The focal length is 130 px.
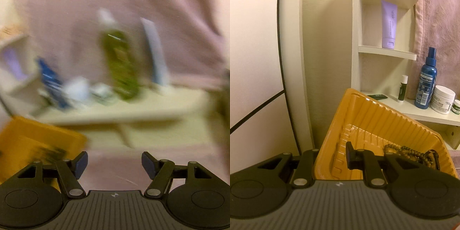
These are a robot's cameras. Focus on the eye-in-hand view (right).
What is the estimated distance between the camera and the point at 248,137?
265 mm

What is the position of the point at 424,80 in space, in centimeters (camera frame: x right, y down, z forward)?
(19.6, -8.3, 27.2)

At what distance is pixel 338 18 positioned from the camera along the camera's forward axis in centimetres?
29.1

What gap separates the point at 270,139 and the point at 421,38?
0.510 meters

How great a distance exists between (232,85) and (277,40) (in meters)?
0.186

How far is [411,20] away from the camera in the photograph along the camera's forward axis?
0.244 m

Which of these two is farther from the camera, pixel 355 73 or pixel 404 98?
pixel 404 98

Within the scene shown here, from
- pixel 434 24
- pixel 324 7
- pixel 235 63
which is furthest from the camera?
pixel 324 7

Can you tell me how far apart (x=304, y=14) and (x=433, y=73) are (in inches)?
15.12

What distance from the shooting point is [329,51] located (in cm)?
34.9

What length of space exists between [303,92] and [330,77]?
95mm

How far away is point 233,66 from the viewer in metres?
0.185

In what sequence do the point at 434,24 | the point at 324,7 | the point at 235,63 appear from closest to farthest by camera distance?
the point at 235,63, the point at 434,24, the point at 324,7

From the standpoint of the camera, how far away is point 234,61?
0.605 feet

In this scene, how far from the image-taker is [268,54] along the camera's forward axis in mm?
279

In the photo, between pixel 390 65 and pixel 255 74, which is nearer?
pixel 255 74

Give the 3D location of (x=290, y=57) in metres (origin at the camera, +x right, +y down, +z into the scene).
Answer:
(-0.156, -0.165, 0.329)

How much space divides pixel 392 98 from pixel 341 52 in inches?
7.57

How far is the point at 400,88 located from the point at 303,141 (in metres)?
0.399

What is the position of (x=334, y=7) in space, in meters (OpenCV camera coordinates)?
(-0.027, -0.300, 0.274)

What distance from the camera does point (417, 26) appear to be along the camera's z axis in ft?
0.780

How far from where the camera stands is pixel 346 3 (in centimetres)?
26.4
